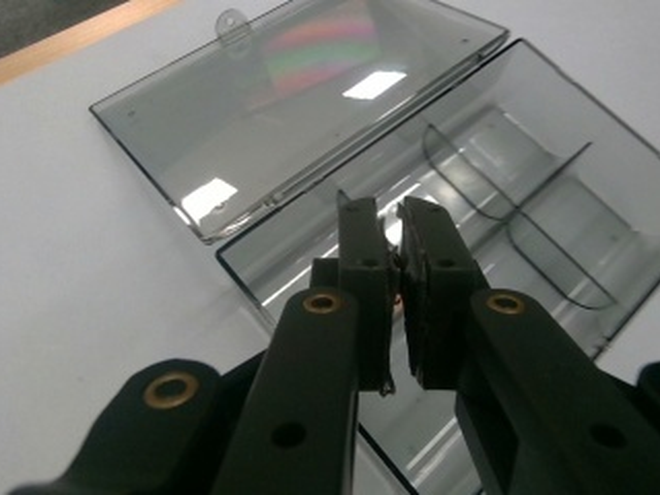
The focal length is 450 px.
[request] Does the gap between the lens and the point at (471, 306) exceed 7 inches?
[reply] no
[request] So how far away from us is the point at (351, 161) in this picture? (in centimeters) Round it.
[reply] 20 centimeters
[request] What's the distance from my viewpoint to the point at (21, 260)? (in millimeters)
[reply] 212 millimeters
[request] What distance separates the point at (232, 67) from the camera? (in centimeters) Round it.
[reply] 26 centimeters
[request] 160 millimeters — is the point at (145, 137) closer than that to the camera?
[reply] no
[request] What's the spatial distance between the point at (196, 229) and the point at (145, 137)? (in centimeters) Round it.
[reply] 6 centimeters
